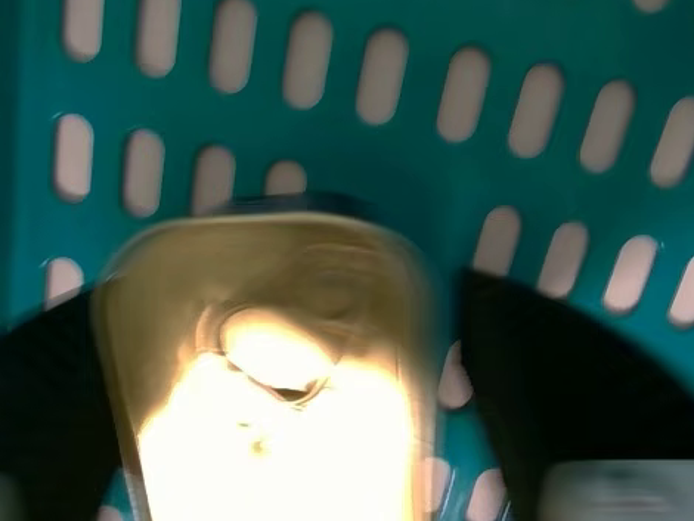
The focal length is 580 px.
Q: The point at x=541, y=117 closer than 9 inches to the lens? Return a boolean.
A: true
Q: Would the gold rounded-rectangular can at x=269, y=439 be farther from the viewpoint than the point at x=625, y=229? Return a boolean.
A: false
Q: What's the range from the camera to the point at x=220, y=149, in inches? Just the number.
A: 5.2
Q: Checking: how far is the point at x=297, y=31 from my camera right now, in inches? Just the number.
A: 4.9
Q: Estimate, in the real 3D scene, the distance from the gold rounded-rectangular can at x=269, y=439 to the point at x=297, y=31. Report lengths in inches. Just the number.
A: 3.4
